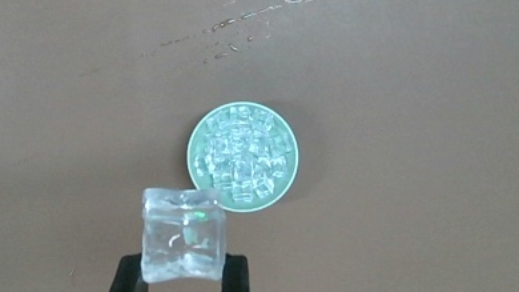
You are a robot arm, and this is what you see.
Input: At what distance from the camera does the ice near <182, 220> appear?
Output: Approx. 6.9 inches.
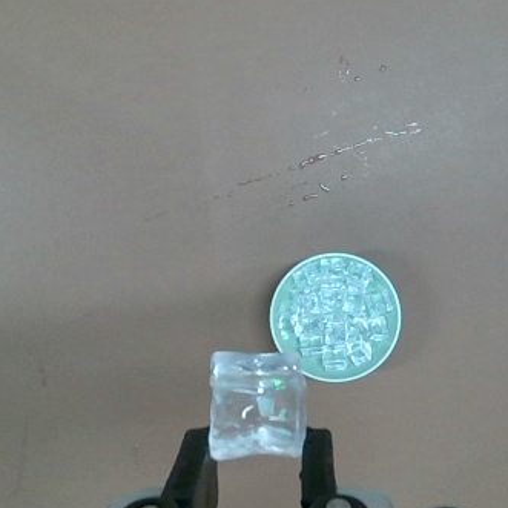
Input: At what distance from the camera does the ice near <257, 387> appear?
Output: Approx. 6.5 inches.
